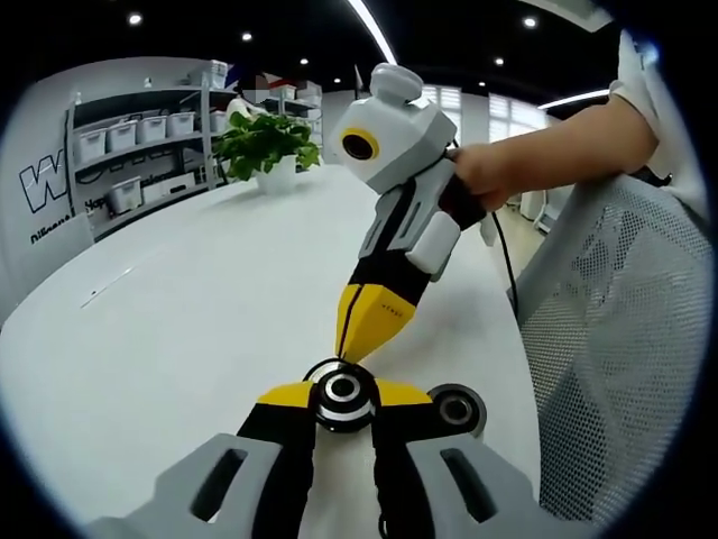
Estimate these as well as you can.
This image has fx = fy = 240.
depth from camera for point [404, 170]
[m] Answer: 0.146 meters.
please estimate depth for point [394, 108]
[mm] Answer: 117 millimeters.
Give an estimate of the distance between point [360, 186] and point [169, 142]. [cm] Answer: 194.9 centimeters.
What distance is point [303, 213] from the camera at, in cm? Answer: 49.8 centimeters.
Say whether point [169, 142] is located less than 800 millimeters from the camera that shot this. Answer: No.
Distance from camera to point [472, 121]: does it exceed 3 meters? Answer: Yes.
